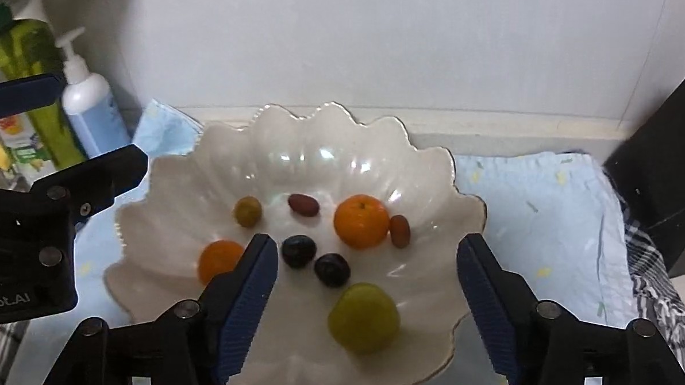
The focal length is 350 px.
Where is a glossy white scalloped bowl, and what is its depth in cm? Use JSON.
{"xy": [299, 376], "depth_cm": 19.3}
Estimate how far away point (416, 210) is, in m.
0.29
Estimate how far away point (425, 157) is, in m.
0.30
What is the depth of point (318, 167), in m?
0.34
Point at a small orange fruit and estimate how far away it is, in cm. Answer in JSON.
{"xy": [360, 220], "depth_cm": 27.7}
